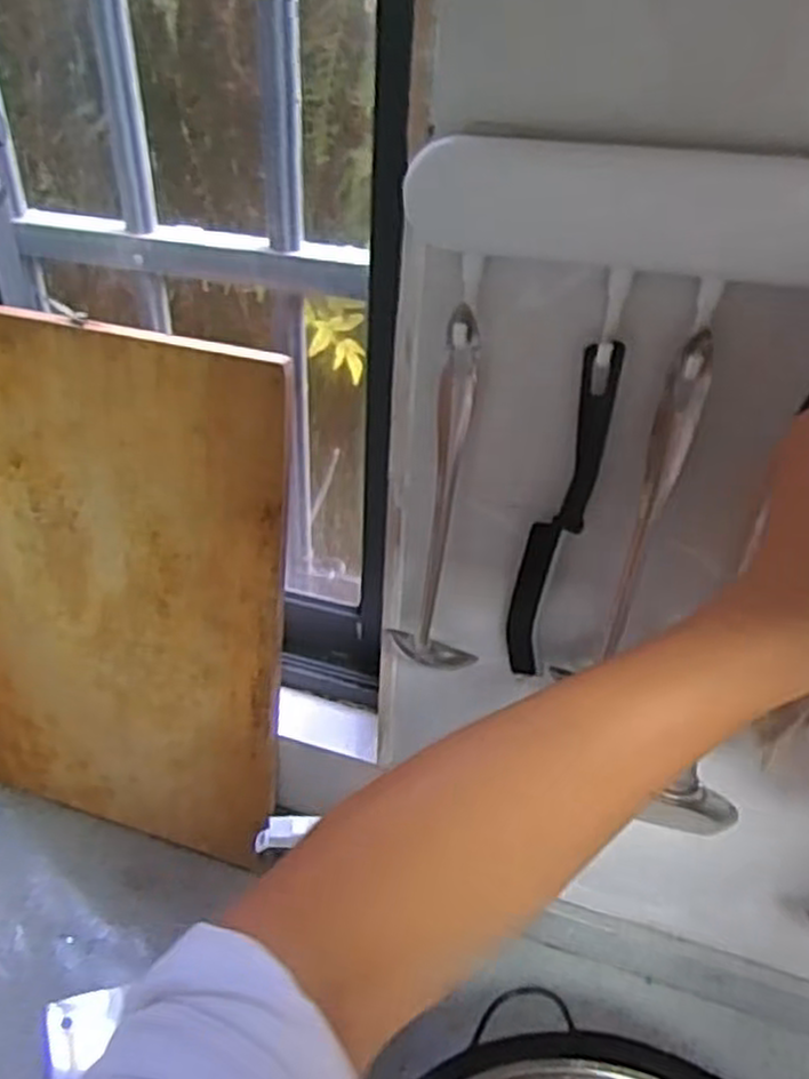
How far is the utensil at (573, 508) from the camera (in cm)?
47.0
